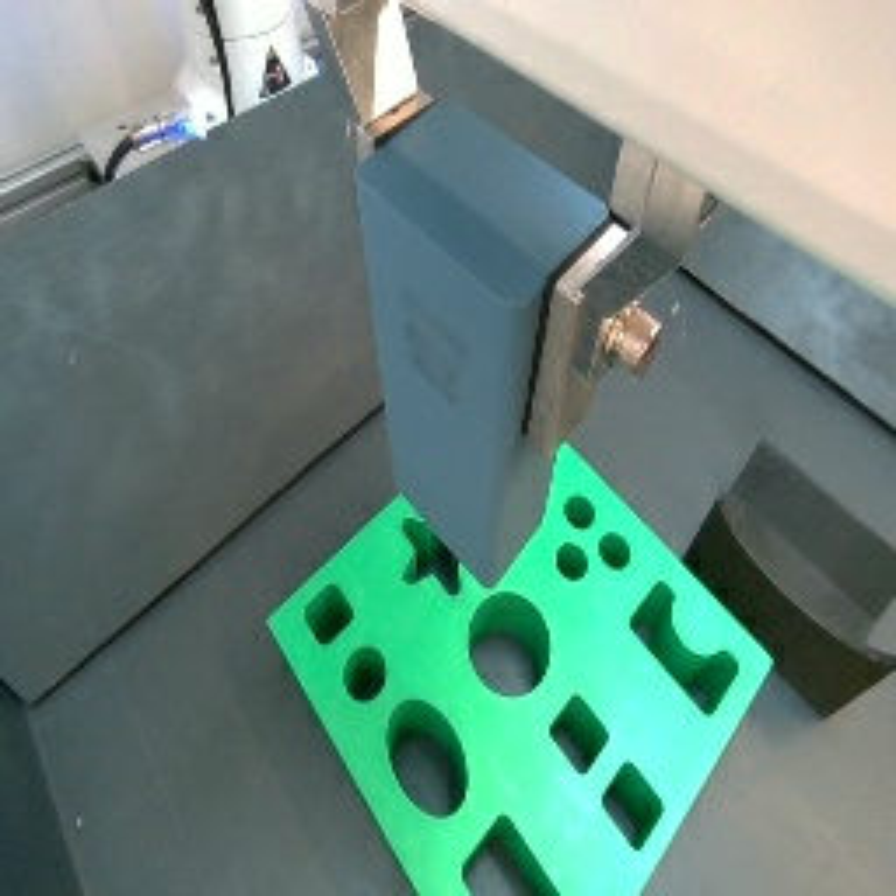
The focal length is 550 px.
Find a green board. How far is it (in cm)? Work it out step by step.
Position in the image: (575, 712)
Endpoints: (378, 822), (669, 554)
Apparent size = √((669 − 378)² + (822 − 554)²) = 396 px
Actual size ≈ 22.9 cm
Distance = focal length × actual size ÷ apparent size = 550 × 22.9 ÷ 396 = 31.8 cm
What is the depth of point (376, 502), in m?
0.453
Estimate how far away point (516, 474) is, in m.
0.155
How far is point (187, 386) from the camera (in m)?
0.404
